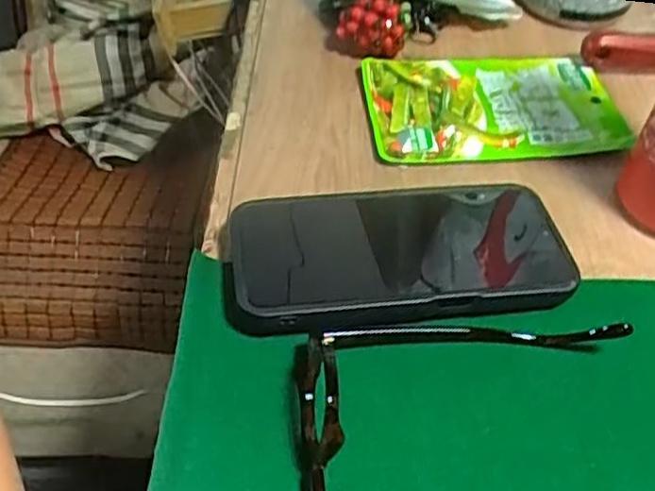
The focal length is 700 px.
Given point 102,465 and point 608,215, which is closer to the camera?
point 608,215

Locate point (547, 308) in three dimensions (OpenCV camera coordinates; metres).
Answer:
(0.108, 0.031, 0.343)

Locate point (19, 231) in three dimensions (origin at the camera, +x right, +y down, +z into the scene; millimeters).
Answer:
(-371, -16, 841)

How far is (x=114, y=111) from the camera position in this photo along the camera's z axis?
1.010 meters

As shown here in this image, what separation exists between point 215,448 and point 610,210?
262mm

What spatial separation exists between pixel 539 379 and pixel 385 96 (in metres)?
0.220

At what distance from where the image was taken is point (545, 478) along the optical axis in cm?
29.1

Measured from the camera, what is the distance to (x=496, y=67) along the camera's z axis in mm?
498

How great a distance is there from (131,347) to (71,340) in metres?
0.075

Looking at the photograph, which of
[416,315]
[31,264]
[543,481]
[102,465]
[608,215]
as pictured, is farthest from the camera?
[102,465]

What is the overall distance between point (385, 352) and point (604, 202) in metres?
0.175

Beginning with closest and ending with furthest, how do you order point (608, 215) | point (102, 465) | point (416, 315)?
point (416, 315)
point (608, 215)
point (102, 465)

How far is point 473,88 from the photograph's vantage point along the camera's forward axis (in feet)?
1.541

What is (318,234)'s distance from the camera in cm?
40.9

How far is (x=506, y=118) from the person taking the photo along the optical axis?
446 mm

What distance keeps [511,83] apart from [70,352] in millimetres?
645

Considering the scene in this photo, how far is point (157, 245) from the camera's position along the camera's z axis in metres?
0.866

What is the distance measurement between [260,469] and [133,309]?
23.94 inches

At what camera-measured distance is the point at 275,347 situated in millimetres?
323

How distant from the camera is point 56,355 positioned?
87.1cm

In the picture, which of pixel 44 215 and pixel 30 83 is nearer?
pixel 44 215

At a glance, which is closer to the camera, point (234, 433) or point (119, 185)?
point (234, 433)

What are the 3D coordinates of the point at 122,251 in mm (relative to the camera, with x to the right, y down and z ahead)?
(-253, 8, 863)
